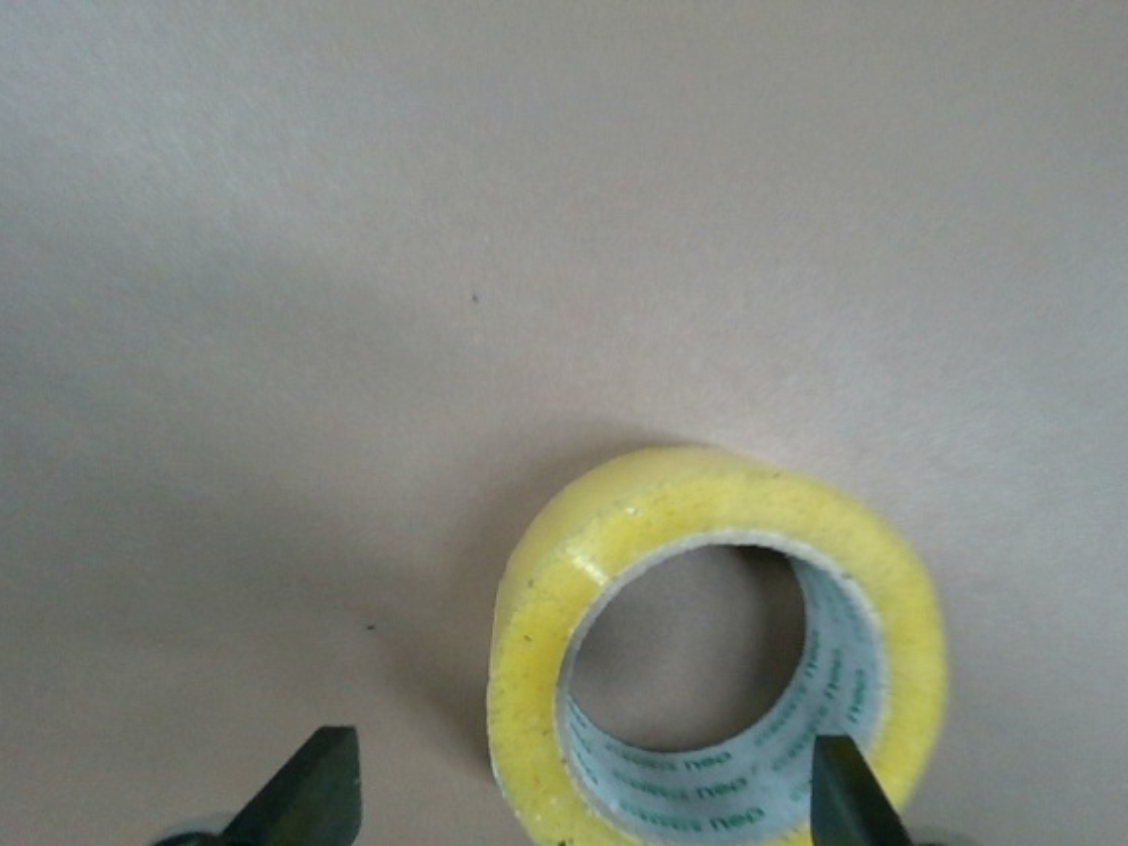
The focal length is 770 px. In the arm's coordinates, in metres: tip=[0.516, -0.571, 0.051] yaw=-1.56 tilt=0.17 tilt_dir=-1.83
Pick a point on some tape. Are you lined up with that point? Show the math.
Tape: pixel (680, 833)
Spot straight below the gripper: (583, 757)
Offset right in the image ≈ 0.023 m
Offset up in the image ≈ -0.025 m
Image right, in the arm's axes = (cos(yaw), sin(yaw)) = (cos(-1.56), sin(-1.56)) = (0.011, -1.000)
Image up, in the arm's axes = (-sin(yaw), cos(yaw)) = (1.000, 0.011)
Move = offset right × image right + offset up × image up = 0.023 × (0.011, -1.000) + (-0.025) × (1.000, 0.011) = (-0.025, -0.023) m
Goal = tip + move = (0.516, -0.571) + (-0.025, -0.023) = (0.491, -0.594) m
Distance to move = √((-0.025)² + (-0.023)²) = 0.034 m
Lined up (within 0.02 m)? 0.034 ≥ 0.02, so no
